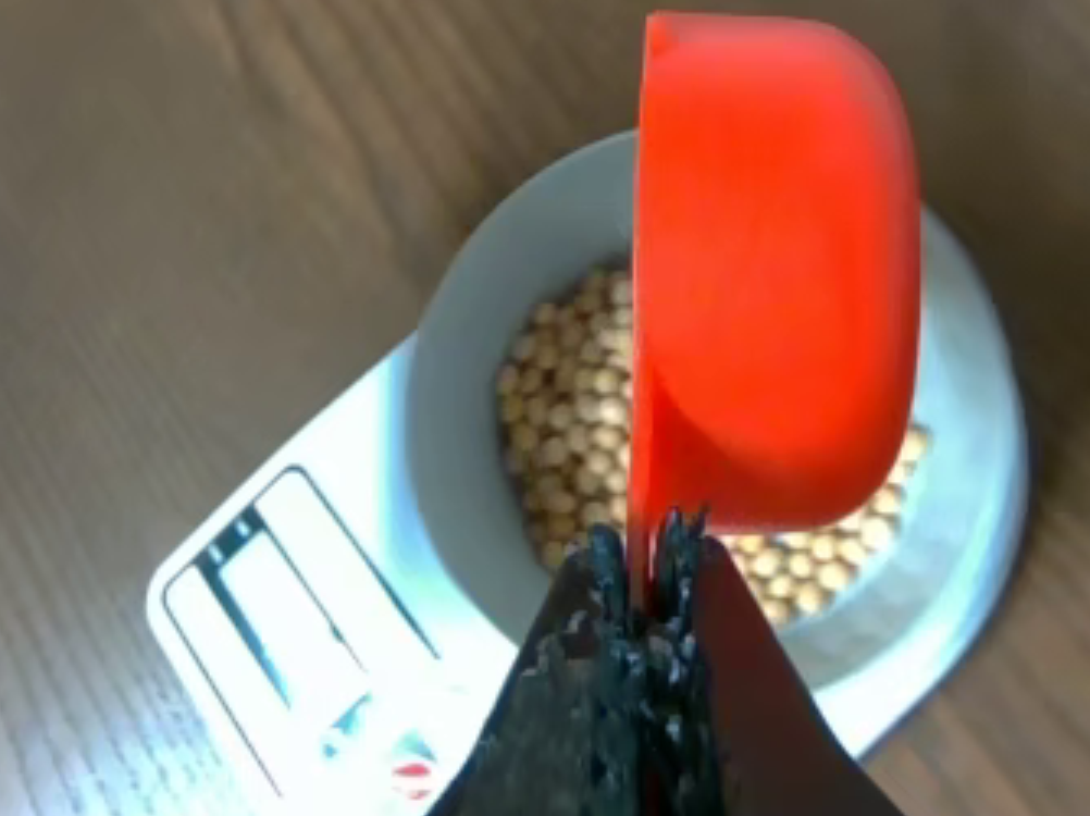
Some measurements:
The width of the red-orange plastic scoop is 3.0 centimeters.
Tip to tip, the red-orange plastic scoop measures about 5.7 centimeters.
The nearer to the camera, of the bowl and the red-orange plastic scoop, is the red-orange plastic scoop.
